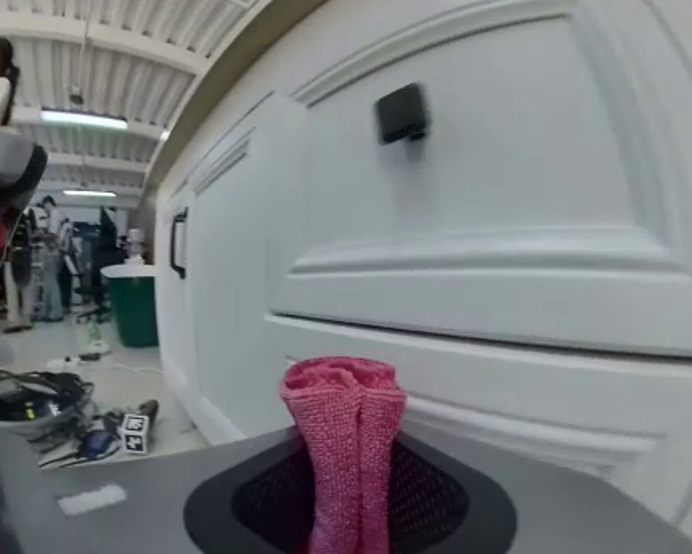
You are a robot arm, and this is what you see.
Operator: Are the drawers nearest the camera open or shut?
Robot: They look shut.
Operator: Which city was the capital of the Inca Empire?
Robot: Cusco
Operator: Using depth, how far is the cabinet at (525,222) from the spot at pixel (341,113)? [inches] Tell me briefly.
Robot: Roughly 5.7 in in a straight line.
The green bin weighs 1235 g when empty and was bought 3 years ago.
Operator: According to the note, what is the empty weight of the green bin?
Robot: The green bin weighs 1235 g when empty.
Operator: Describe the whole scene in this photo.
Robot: A pink, textured cloth stands in front of the camera, close to a white panelled cabinet with dark handles. To the left, cables and other items lie on a pale floor near a green bin. People and equipment can be seen further back under long ceiling lights.
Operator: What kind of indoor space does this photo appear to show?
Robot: It looks like a large workshop or lab with a corrugated ceiling and strip lights.
